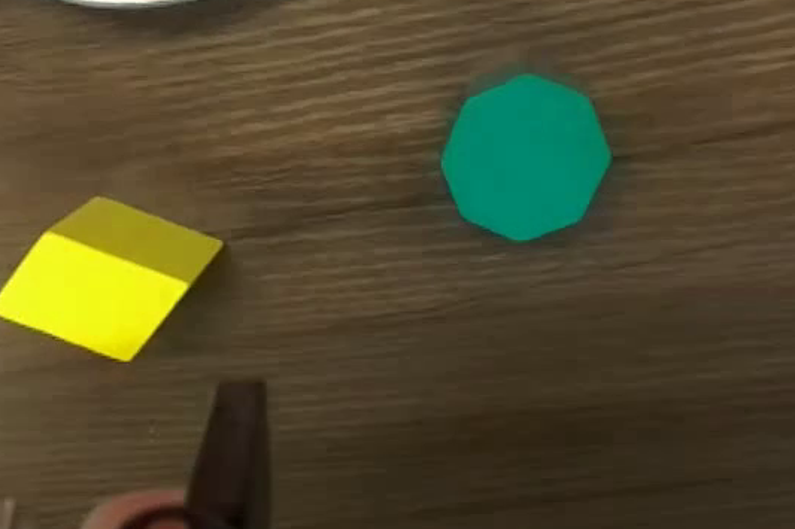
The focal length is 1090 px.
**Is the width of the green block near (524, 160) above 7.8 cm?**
No.

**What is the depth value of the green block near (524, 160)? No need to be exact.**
26 cm.

